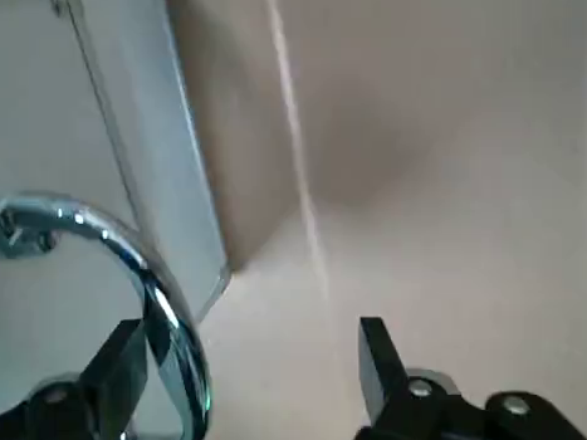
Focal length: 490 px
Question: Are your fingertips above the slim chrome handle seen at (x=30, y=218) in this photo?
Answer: No

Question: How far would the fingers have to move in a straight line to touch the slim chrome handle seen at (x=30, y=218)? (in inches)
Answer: Roughly 3.2 inches

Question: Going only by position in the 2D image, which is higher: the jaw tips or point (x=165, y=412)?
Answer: The jaw tips

